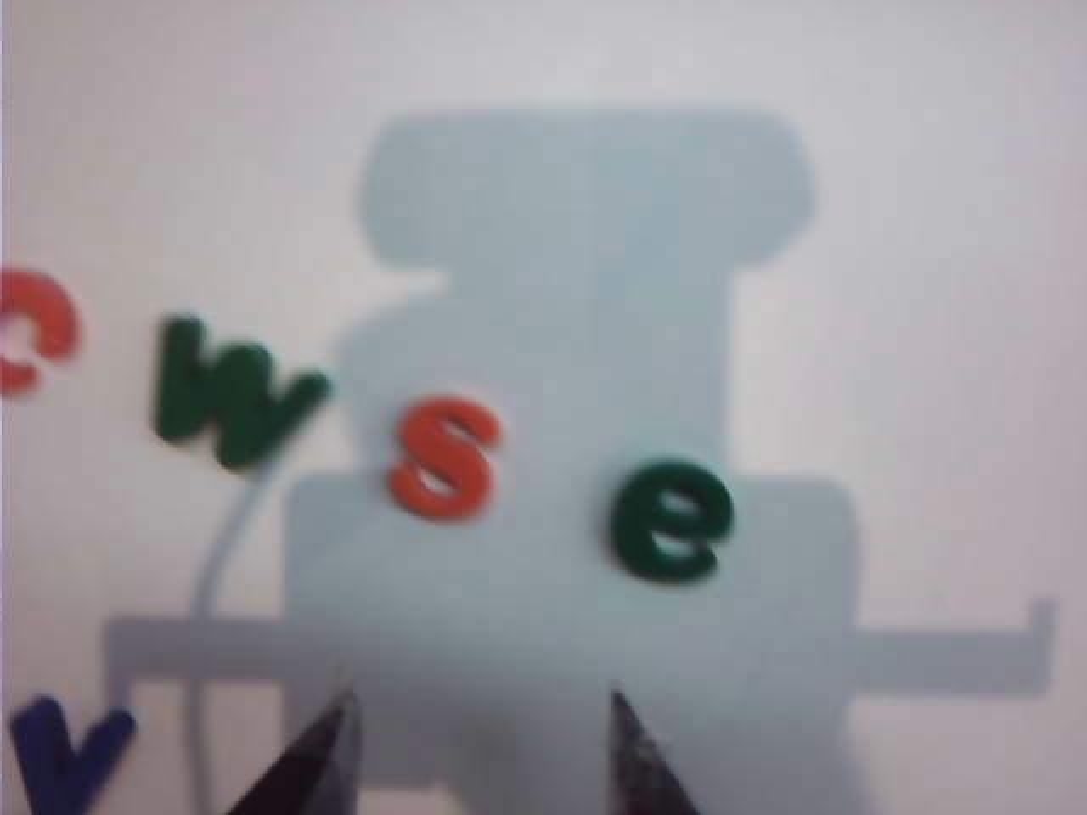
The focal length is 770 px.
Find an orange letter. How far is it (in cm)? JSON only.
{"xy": [435, 449], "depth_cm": 14.6}
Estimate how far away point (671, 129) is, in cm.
14.6
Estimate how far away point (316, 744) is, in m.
0.084
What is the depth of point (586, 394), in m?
0.149
